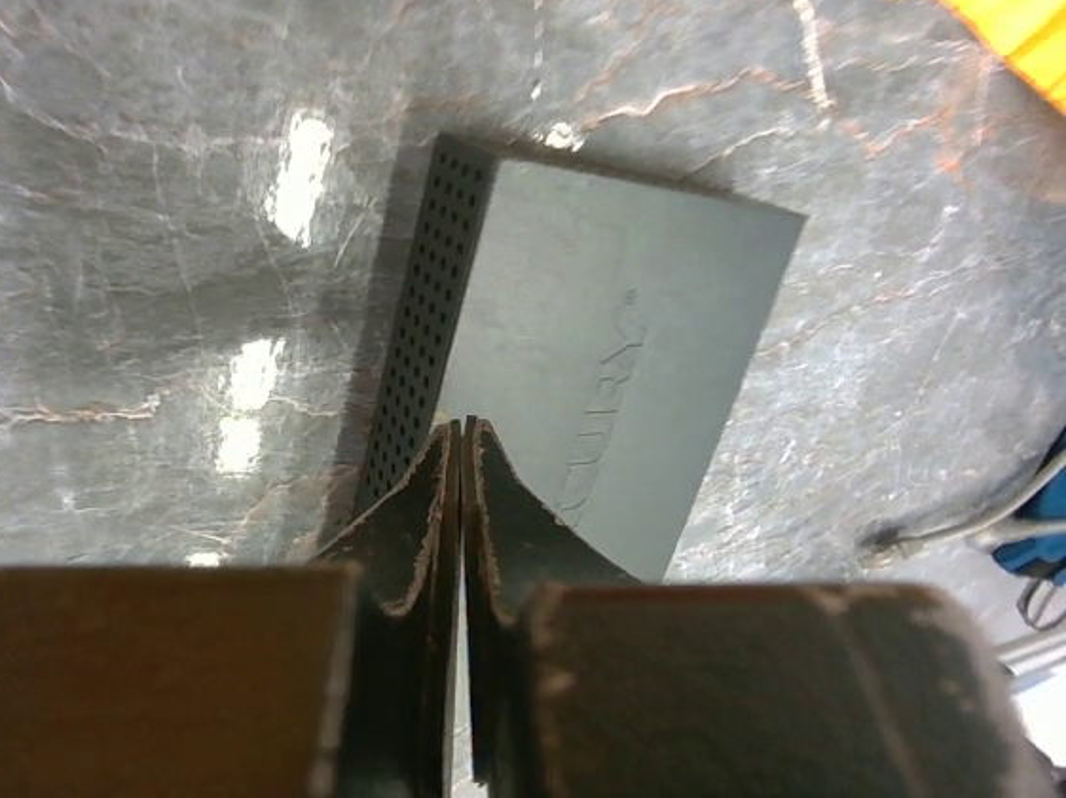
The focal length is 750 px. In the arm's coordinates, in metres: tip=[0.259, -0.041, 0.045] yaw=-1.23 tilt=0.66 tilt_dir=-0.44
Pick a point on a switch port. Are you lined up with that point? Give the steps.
Switch port: pixel (423, 309)
Where the gripper would land if lowered straight down: (422, 401)
Offset right in the picture ≈ 0.004 m
Offset up in the picture ≈ 0.019 m
Picture right, in the arm's axes = (cos(yaw), sin(yaw)) = (cos(-1.23), sin(-1.23)) = (0.334, -0.942)
Picture up, in the arm's axes = (-sin(yaw), cos(yaw)) = (0.942, 0.334)
Move = offset right × picture right + offset up × picture up = 0.004 × (0.334, -0.942) + 0.019 × (0.942, 0.334) = (0.019, 0.003) m
New position = tip + move = (0.259, -0.041) + (0.019, 0.003) = (0.278, -0.038) m
Length of the move = √(0.019² + 0.003²) = 0.019 m
Lined up (within 0.02 m)? 0.019 < 0.02, so yes
